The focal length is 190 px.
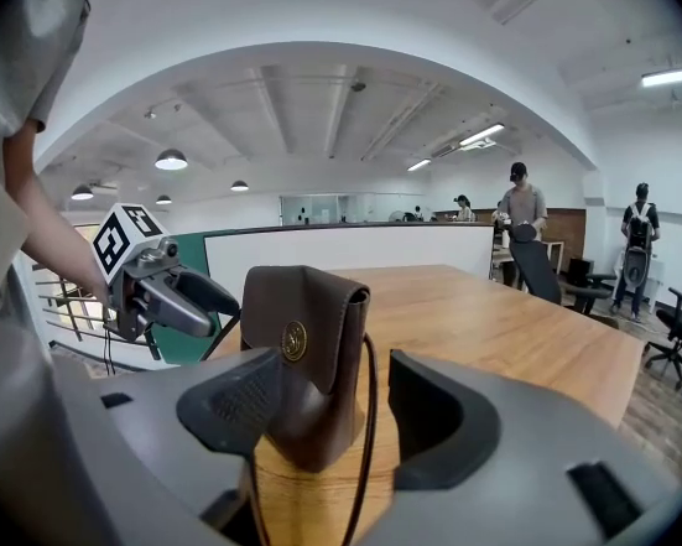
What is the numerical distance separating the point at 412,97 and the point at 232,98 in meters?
3.59

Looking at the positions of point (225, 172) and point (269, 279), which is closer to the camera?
point (269, 279)

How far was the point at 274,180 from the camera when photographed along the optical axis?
17.726ft

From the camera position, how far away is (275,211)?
568.4 centimetres

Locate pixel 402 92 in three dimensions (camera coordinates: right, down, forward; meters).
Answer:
(1.214, -3.470, 2.595)

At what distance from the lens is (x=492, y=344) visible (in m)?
0.33

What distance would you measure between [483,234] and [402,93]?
358.1 cm

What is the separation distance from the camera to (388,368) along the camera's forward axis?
12.23 inches

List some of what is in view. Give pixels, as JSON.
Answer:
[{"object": "backpack", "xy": [302, 355]}, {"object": "strap", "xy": [371, 416]}]

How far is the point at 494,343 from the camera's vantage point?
13.15 inches

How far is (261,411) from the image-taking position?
0.07 metres

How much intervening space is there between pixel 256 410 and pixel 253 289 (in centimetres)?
15.6

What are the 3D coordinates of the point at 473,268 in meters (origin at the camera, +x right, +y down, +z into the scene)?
(0.930, -0.024, 1.157)

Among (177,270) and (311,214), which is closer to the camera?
(177,270)

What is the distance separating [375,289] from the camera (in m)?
0.70

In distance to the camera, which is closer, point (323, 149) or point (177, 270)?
point (177, 270)

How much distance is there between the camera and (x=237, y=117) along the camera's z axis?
313.2 centimetres

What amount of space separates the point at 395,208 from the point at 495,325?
649.8cm
